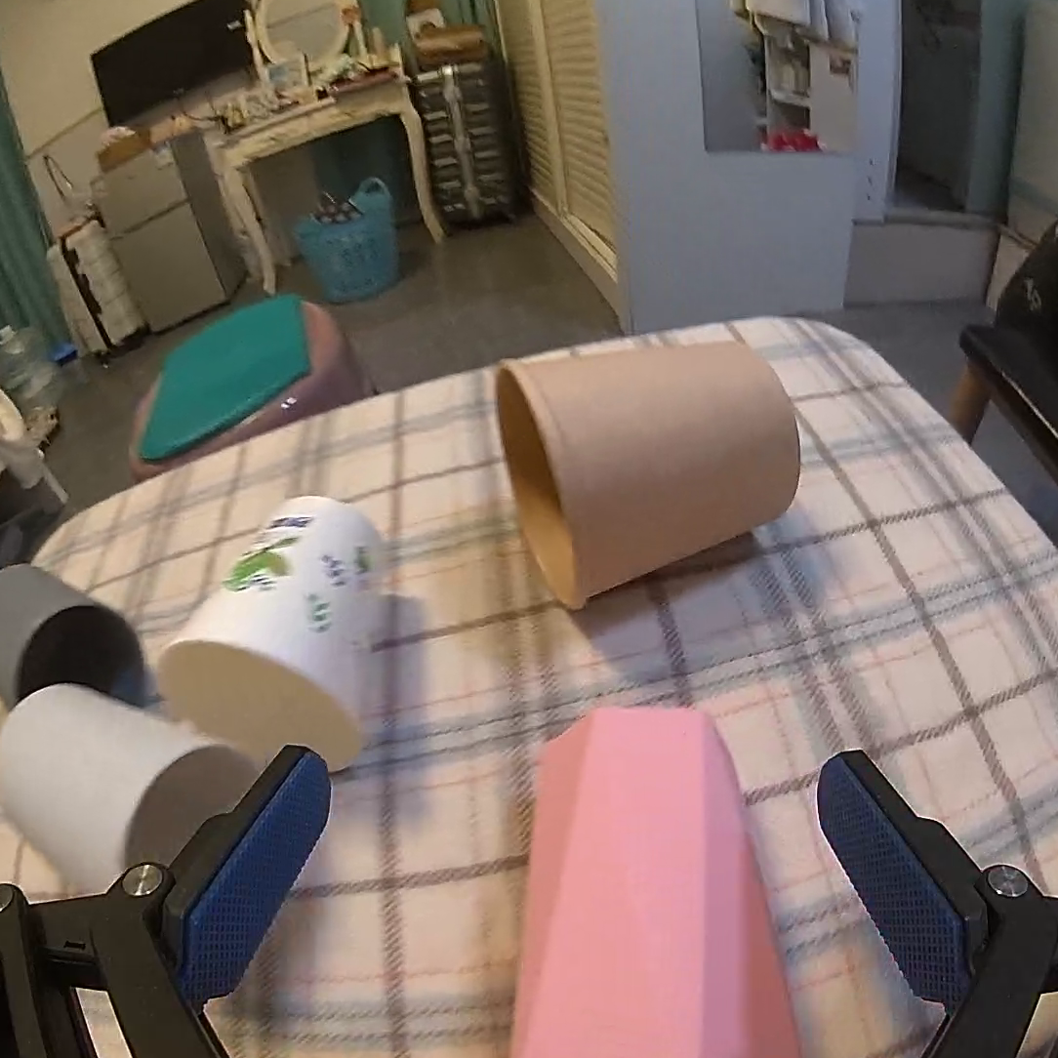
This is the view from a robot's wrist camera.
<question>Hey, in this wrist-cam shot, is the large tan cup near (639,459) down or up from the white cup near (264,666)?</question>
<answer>up</answer>
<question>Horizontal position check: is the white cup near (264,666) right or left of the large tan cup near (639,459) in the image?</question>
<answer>left</answer>
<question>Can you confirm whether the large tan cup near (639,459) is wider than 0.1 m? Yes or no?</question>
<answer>no</answer>
